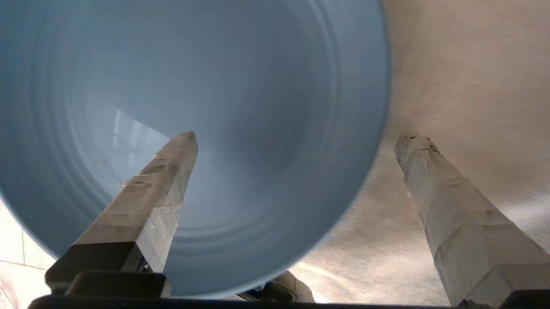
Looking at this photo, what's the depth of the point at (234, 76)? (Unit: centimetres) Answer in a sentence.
The range from the camera to the point at (234, 76) is 13.5cm.
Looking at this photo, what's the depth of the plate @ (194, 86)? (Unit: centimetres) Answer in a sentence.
The range from the camera to the plate @ (194, 86) is 14.2cm.
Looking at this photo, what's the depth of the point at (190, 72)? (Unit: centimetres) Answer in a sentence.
The range from the camera to the point at (190, 72) is 14.0cm.
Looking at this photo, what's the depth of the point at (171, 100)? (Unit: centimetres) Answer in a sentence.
The range from the camera to the point at (171, 100) is 14.5cm.
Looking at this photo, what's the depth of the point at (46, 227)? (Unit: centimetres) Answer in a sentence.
The range from the camera to the point at (46, 227) is 12.9cm.
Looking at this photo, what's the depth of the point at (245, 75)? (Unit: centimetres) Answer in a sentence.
The range from the camera to the point at (245, 75) is 13.3cm.
